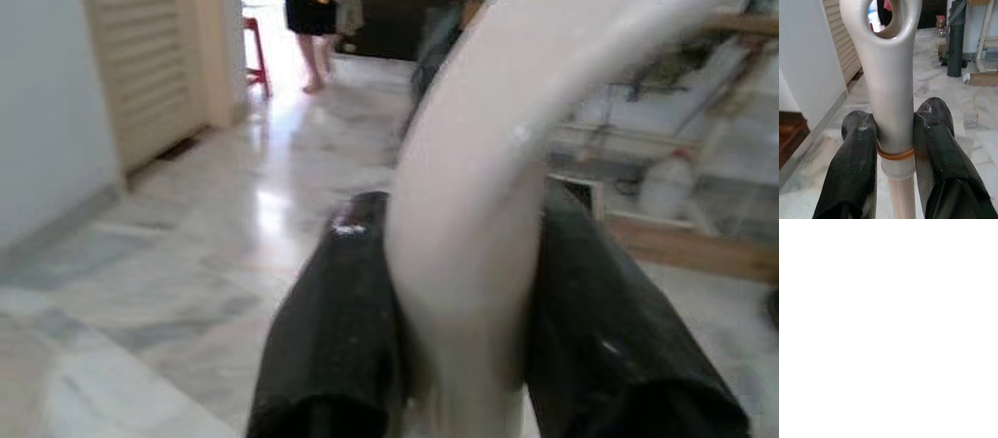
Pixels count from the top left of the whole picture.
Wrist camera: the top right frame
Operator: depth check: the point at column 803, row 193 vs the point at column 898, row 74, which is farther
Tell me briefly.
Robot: I'd go with the point at column 803, row 193.
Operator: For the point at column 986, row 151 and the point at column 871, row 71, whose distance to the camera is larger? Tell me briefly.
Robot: That would be the point at column 986, row 151.
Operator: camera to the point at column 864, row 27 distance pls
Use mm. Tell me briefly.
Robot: Its depth is about 63 millimeters.
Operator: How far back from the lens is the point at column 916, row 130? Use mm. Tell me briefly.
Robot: Approximately 90 millimeters.
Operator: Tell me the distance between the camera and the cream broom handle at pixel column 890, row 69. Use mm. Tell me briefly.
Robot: Roughly 70 millimeters from the viewpoint.
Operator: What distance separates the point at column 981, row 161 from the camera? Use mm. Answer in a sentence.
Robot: The camera is 984 millimeters from the point at column 981, row 161.
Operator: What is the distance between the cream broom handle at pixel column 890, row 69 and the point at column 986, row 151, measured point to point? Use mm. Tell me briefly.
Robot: Just about 1124 millimeters.
